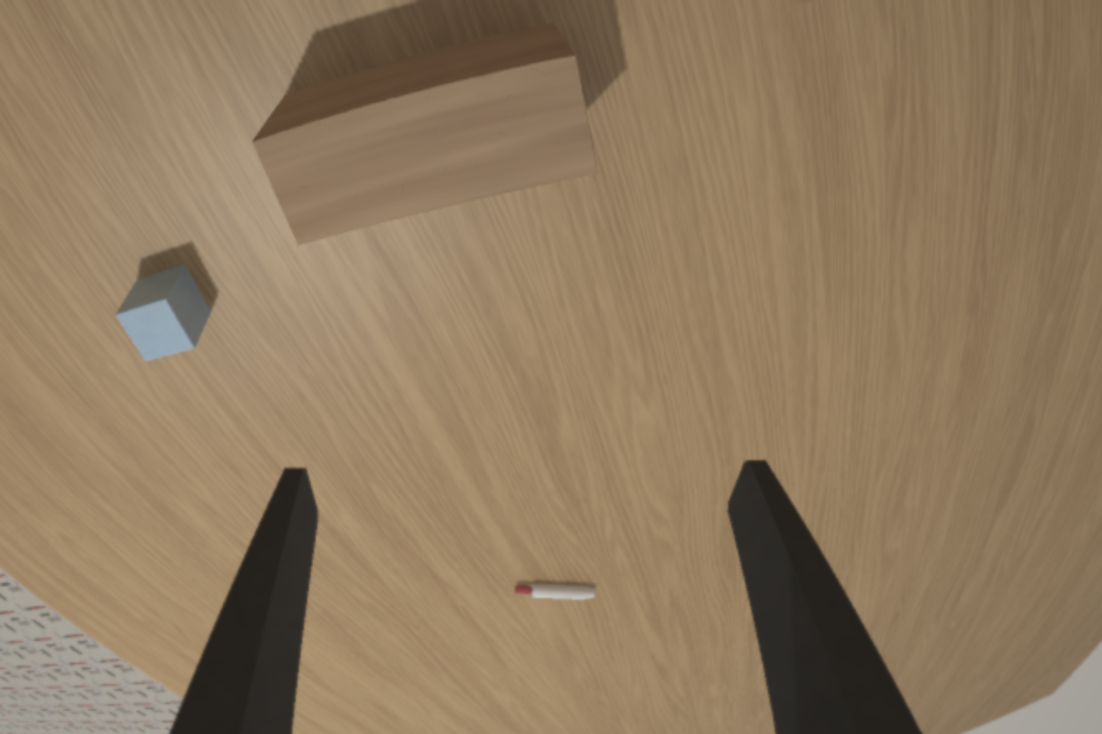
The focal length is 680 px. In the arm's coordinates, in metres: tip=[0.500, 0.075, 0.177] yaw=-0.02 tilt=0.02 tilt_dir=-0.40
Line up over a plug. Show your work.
Plug: at (555, 592)
Where the gripper would land: (491, 159)
Error right in the picture: about 0.044 m
Error up in the picture: about -0.280 m
Picture right, in the arm's axes = (cos(yaw), sin(yaw)) = (cos(-0.02), sin(-0.02)) = (1.000, -0.020)
Picture up, in the arm's axes = (-sin(yaw), cos(yaw)) = (0.020, 1.000)
Move = error right * picture right + error up * picture up = 0.044 * (1.000, -0.020) + (-0.280) * (0.020, 1.000) = (0.038, -0.281) m
New position = tip + move = (0.500, 0.075) + (0.038, -0.281) = (0.538, -0.206) m
Length of the move = sqrt(0.038^2 + (-0.281)^2) = 0.284 m
Lined up before the move (within 0.02 m)? 0.284 >= 0.02, so no
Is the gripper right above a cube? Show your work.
Cube: at (163, 313)
Where the gripper would land: (491, 159)
Error right in the picture: about -0.128 m
Error up in the picture: about -0.045 m
Picture right, in the arm's axes = (cos(yaw), sin(yaw)) = (cos(-0.02), sin(-0.02)) = (1.000, -0.020)
Picture up, in the arm's axes = (-sin(yaw), cos(yaw)) = (0.020, 1.000)
Move = error right * picture right + error up * picture up = -0.128 * (1.000, -0.020) + (-0.045) * (0.020, 1.000) = (-0.129, -0.042) m
New position = tip + move = (0.500, 0.075) + (-0.129, -0.042) = (0.371, 0.033) m
Length of the move = sqrt((-0.129)^2 + (-0.042)^2) = 0.136 m
Lined up (within 0.02 m)? 0.136 >= 0.02, so no
